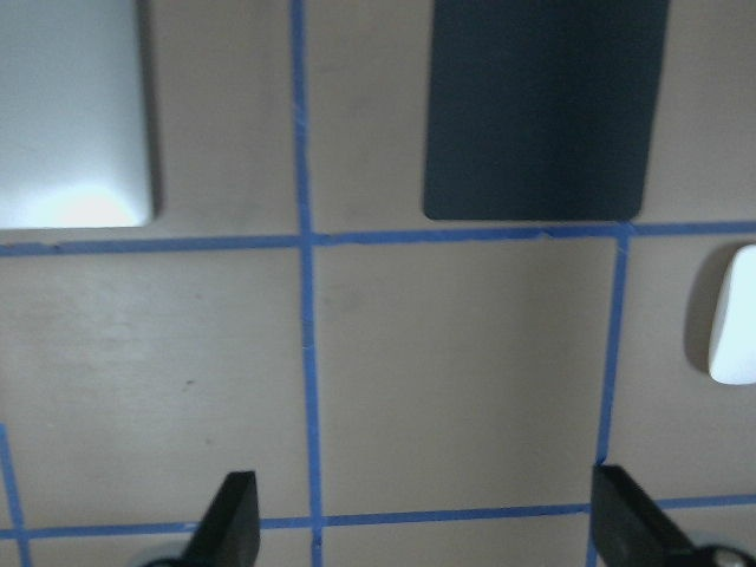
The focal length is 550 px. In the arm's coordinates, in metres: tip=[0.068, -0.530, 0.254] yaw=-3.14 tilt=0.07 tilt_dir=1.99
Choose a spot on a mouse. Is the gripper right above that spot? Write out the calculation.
Mouse: pixel (734, 330)
Where the gripper would land: (387, 301)
Error right in the image ≈ 0.268 m
Error up in the image ≈ -0.030 m
Image right, in the arm's axes = (cos(yaw), sin(yaw)) = (cos(-3.14), sin(-3.14)) = (-1.000, -0.002)
Image up, in the arm's axes = (-sin(yaw), cos(yaw)) = (0.002, -1.000)
Move = error right * image right + error up * image up = 0.268 * (-1.000, -0.002) + (-0.030) * (0.002, -1.000) = (-0.268, 0.029) m
Target = tip + move = (0.068, -0.530) + (-0.268, 0.029) = (-0.200, -0.501) m
Length of the move = sqrt((-0.268)^2 + 0.029^2) = 0.270 m
Lined up (within 0.02 m)? 0.270 >= 0.02, so no
